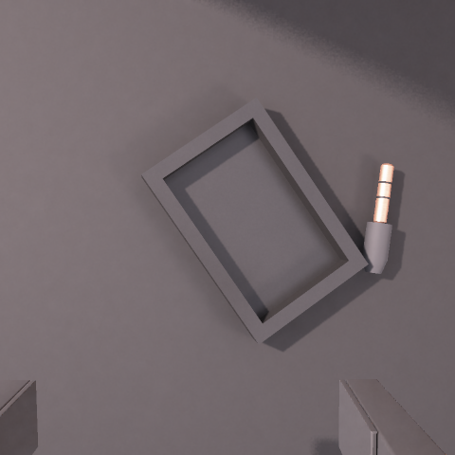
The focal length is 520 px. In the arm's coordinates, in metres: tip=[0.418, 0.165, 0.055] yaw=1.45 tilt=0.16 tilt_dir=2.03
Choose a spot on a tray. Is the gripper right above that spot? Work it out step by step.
Tray: at (255, 220)
Spot straight below the gripper: (171, 332)
Gap right in the picture ≈ 0.041 m
Gap up in the picture ≈ 0.054 m
Picture right, in the arm's axes = (cos(yaw), sin(yaw)) = (cos(1.45), sin(1.45)) = (0.121, 0.993)
Picture up, in the arm's axes = (-sin(yaw), cos(yaw)) = (-0.993, 0.121)
Move = gap right × picture right + gap up × picture up = 0.041 × (0.121, 0.993) + 0.054 × (-0.993, 0.121) = (-0.049, 0.047) m
New position = tip + move = (0.418, 0.165) + (-0.049, 0.047) = (0.369, 0.212) m
Length of the move = √((-0.049)² + 0.047²) = 0.068 m
Lined up (within 0.02 m)? 0.068 ≥ 0.02, so no
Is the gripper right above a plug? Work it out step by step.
Plug: at (378, 227)
Spot straight below the gripper: (171, 332)
Gap right in the picture ≈ 0.101 m
Gap up in the picture ≈ 0.050 m
Picture right, in the arm's axes = (cos(yaw), sin(yaw)) = (cos(1.45), sin(1.45)) = (0.121, 0.993)
Picture up, in the arm's axes = (-sin(yaw), cos(yaw)) = (-0.993, 0.121)
Move = gap right × picture right + gap up × picture up = 0.101 × (0.121, 0.993) + 0.050 × (-0.993, 0.121) = (-0.037, 0.106) m
New position = tip + move = (0.418, 0.165) + (-0.037, 0.106) = (0.381, 0.271) m
Length of the move = √((-0.037)² + 0.106²) = 0.112 m
Lined up (within 0.02 m)? 0.112 ≥ 0.02, so no
